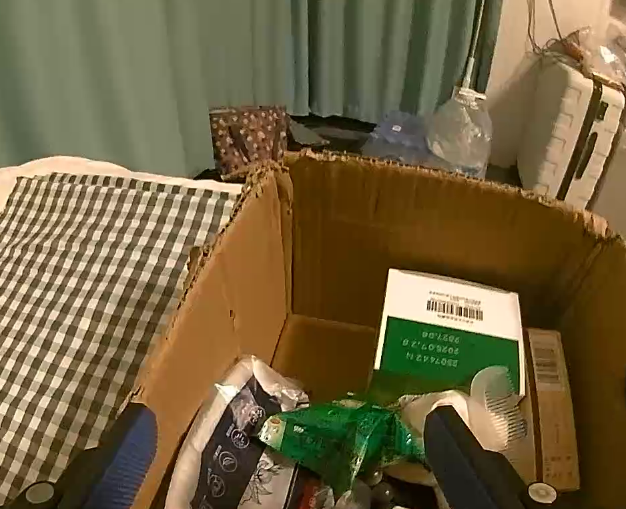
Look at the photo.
The cardboard box at x=239, y=298 appears at a camera distance of 0.206 m.
From the look of it, the green packet at x=345, y=435 is 0.172 m from the camera.
From the lens, the point at x=323, y=256 is about 0.274 m away.
distance from the point at x=323, y=256 to the green packet at x=345, y=435 is roughly 0.129 m
In the depth comparison of the point at x=279, y=139 and the point at x=465, y=258, the closer one is the point at x=465, y=258.
From where the picture was taken, the point at x=512, y=216 is about 0.220 m away.
Seen from the camera, the point at x=344, y=450 lies at a depth of 0.168 m.
